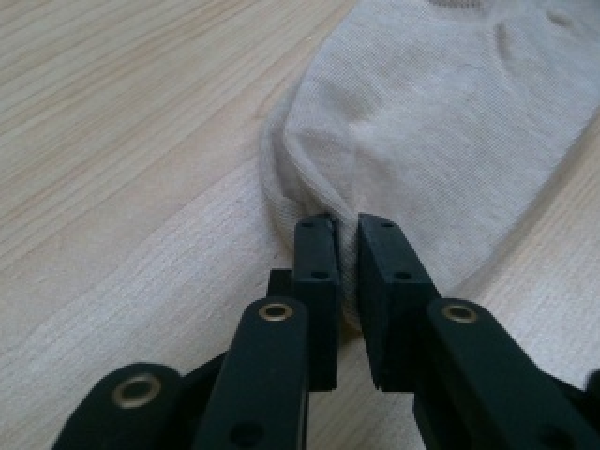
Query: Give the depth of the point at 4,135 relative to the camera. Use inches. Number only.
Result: 5.6
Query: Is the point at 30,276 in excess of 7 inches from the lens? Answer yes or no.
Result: No.
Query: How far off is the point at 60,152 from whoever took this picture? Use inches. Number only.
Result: 5.5
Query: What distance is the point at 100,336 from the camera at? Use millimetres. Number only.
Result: 115
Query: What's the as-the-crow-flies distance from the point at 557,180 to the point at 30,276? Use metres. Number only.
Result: 0.169
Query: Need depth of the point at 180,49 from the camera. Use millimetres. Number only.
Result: 159
